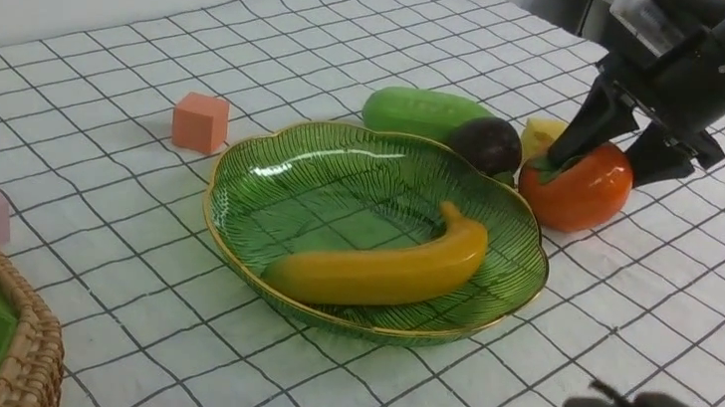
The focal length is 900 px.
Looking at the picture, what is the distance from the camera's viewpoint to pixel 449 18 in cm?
107.9

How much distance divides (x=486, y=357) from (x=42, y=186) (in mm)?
344

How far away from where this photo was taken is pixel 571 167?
72.8 cm

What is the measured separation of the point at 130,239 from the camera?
624 millimetres

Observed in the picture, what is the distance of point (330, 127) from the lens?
2.415 ft

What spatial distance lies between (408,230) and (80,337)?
275 millimetres

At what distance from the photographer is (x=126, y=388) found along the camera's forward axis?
1.681 feet

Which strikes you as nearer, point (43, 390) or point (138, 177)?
point (43, 390)

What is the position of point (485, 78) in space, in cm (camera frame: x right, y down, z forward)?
(12.7, -13.0, 96.2)

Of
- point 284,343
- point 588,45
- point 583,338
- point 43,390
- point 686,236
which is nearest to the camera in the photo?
point 43,390

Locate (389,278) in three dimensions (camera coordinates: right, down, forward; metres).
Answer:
(0.018, 0.050, 0.604)

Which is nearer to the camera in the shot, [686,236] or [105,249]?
[105,249]

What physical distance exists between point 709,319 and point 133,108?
488mm

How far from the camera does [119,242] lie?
24.38 inches

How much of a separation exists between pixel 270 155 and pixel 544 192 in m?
0.219

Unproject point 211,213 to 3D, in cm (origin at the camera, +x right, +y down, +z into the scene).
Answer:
(-10.4, 0.7, 61.6)

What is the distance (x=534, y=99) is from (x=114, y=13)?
0.433 metres

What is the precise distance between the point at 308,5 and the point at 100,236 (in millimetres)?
495

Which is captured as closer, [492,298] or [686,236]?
[492,298]

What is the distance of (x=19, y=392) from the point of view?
0.348 metres

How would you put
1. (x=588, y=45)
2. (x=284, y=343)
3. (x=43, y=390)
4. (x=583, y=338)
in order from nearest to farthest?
(x=43, y=390)
(x=284, y=343)
(x=583, y=338)
(x=588, y=45)

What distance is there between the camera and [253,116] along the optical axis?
80.0 cm

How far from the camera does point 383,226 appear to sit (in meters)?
0.703
